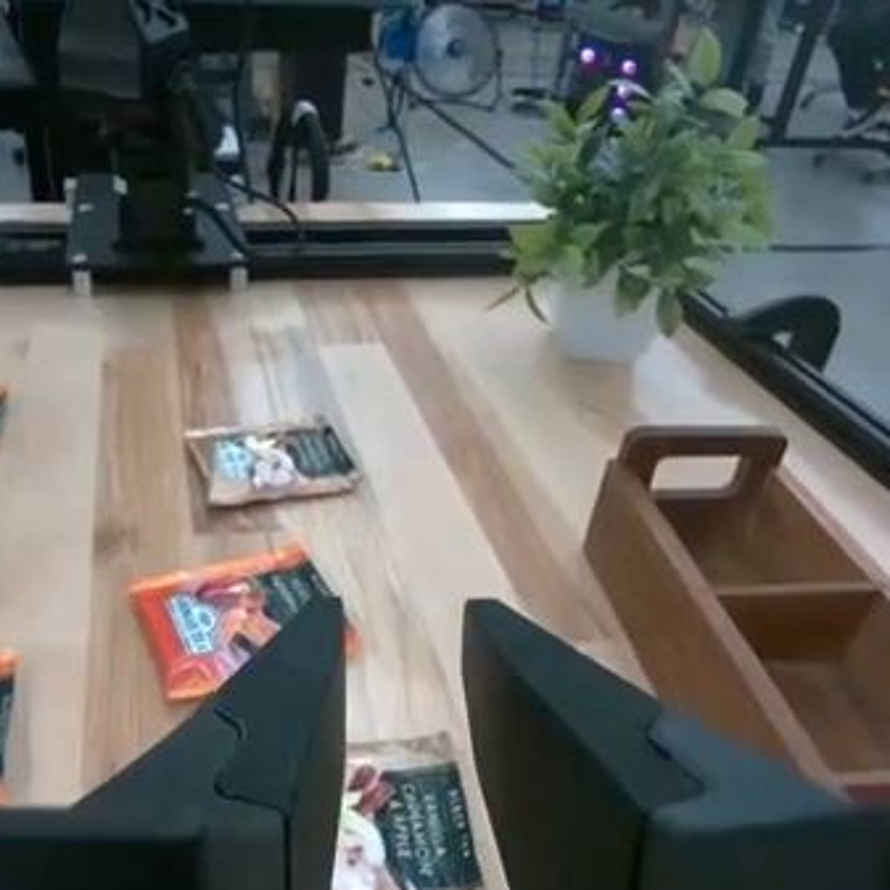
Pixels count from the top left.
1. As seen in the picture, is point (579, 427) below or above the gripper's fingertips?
above
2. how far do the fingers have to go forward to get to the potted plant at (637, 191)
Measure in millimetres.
394 millimetres
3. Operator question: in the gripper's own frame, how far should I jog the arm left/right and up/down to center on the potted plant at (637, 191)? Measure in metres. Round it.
right by 0.16 metres, up by 0.04 metres
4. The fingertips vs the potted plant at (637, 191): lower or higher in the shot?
lower
